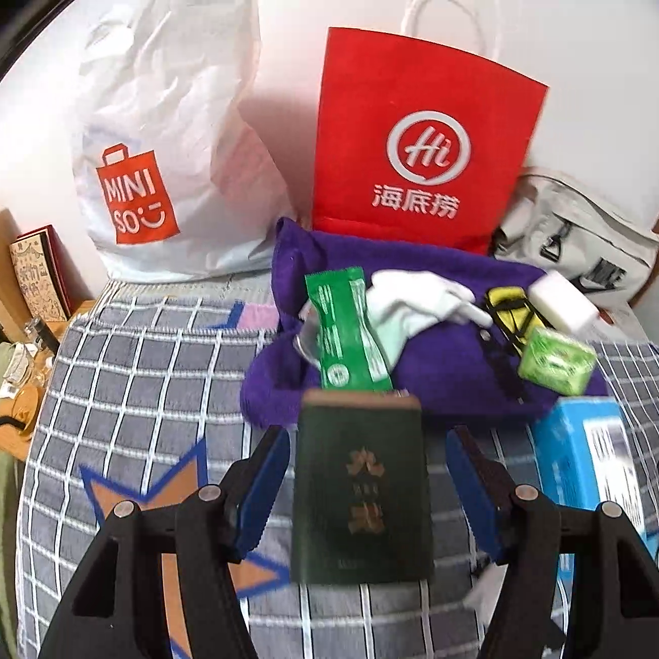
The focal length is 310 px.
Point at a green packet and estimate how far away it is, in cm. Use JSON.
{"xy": [348, 330], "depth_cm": 26.6}
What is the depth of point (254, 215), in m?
0.269
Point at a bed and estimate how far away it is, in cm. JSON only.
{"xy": [135, 386], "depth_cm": 22.5}
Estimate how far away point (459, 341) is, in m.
0.314
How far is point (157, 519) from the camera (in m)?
0.063
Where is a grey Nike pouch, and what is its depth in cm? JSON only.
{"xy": [576, 239], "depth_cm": 33.5}
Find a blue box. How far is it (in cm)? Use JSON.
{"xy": [591, 456], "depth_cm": 19.4}
